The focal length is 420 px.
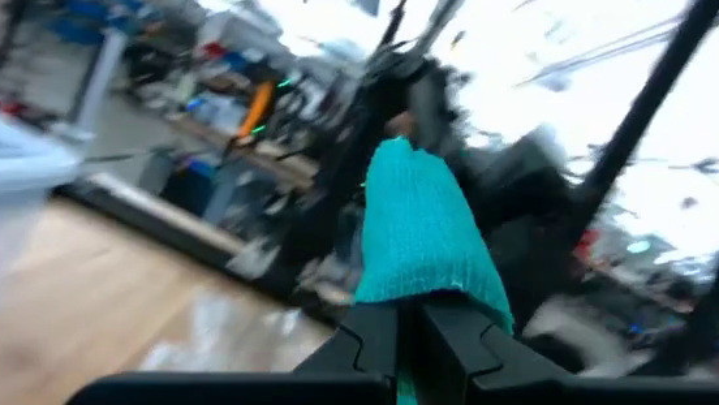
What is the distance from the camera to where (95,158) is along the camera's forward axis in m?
3.194

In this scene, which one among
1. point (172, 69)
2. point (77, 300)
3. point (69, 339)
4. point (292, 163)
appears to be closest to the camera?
point (69, 339)

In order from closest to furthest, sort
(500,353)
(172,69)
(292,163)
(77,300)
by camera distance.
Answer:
(500,353) < (77,300) < (292,163) < (172,69)

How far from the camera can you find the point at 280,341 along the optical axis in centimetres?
54.6

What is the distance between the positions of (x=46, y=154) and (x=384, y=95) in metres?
0.399

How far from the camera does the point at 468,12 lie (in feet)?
10.700

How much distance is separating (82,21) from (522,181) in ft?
13.766

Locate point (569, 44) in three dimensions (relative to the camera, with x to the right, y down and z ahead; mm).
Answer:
(1510, -1131, 3056)

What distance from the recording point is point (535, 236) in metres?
0.277

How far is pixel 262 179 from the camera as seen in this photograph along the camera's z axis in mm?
2303

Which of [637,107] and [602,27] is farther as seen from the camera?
[602,27]

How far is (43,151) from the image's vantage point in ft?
1.156

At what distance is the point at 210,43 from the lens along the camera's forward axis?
3714mm

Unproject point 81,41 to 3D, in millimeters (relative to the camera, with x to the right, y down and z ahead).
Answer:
(-2287, -1327, 3479)

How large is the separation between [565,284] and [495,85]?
331.2 centimetres

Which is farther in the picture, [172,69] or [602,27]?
[172,69]

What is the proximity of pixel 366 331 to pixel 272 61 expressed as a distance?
12.800ft

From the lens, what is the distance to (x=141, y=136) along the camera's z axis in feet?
12.238

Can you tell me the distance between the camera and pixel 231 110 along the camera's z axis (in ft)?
7.623

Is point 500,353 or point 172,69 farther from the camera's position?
point 172,69

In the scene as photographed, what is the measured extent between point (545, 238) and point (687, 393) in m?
0.260

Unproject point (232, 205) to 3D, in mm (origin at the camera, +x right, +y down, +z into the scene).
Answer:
(-701, 16, 2330)

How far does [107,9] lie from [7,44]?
0.774 m
